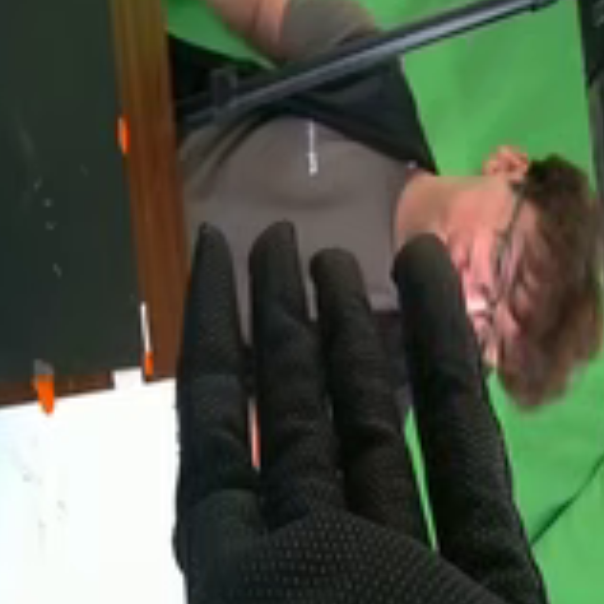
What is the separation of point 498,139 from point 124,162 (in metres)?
1.326

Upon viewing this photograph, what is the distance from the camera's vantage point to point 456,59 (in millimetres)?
1448

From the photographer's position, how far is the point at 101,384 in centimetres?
32.4

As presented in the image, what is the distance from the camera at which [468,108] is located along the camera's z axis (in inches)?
56.52

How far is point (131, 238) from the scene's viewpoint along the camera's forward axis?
0.399m

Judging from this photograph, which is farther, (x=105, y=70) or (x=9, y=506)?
(x=105, y=70)

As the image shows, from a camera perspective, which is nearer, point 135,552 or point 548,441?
point 135,552

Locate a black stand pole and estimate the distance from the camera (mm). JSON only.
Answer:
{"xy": [395, 40], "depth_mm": 530}

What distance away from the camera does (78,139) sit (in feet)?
1.110

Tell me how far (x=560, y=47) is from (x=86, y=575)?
165.8 cm

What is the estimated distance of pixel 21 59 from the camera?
11.34 inches

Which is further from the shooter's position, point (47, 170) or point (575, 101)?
point (575, 101)

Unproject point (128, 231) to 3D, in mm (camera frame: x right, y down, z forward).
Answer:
(-150, -34, 395)

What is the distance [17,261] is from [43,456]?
0.210 ft

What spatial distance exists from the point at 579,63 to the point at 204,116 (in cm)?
144.2

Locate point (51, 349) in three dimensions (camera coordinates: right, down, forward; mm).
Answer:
(-151, 17, 279)

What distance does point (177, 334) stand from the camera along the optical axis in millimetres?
469

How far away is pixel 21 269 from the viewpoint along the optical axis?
26.4 centimetres
